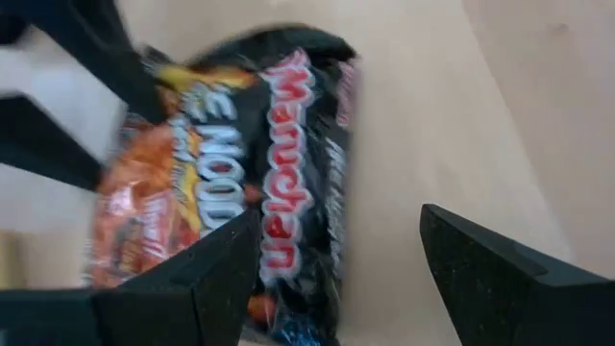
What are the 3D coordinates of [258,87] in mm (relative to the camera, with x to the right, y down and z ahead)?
(-19, -36, 130)

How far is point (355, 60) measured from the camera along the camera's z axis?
0.15 metres

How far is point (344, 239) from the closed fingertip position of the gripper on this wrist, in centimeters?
2.4

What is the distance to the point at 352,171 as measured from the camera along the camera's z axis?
5.41 inches

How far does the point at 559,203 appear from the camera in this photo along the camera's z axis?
112 millimetres

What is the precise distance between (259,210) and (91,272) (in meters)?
0.08

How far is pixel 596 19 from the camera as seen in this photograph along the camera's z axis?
0.12 meters

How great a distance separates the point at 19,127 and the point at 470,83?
0.658 ft

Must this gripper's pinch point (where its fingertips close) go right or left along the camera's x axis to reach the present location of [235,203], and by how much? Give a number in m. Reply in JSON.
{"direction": "left", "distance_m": 0.037}

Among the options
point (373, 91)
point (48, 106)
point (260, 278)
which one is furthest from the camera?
point (48, 106)

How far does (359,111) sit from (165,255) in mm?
102

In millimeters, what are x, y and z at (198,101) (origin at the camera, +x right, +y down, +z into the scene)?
(-46, -31, 136)

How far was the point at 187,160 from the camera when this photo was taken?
13.0cm

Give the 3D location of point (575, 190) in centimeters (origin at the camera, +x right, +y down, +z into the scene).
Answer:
(9.7, 0.6, 11.1)

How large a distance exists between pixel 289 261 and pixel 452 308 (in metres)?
0.05

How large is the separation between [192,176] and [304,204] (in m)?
0.05

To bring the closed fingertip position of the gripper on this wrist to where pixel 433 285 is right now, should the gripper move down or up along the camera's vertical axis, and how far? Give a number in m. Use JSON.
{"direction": "down", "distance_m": 0.023}

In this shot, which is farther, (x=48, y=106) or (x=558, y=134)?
(x=48, y=106)

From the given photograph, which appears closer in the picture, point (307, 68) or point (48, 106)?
point (307, 68)

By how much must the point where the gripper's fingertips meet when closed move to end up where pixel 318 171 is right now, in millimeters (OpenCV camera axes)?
(-5, -19, 12)

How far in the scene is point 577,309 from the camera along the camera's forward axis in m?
0.05

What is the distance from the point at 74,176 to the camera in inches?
6.08

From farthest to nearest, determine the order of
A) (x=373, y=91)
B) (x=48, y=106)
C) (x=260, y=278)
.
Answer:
1. (x=48, y=106)
2. (x=373, y=91)
3. (x=260, y=278)

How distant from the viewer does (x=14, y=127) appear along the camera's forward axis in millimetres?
140

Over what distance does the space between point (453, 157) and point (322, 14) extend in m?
0.10

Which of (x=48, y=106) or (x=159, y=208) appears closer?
(x=159, y=208)

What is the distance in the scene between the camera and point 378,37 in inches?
5.95
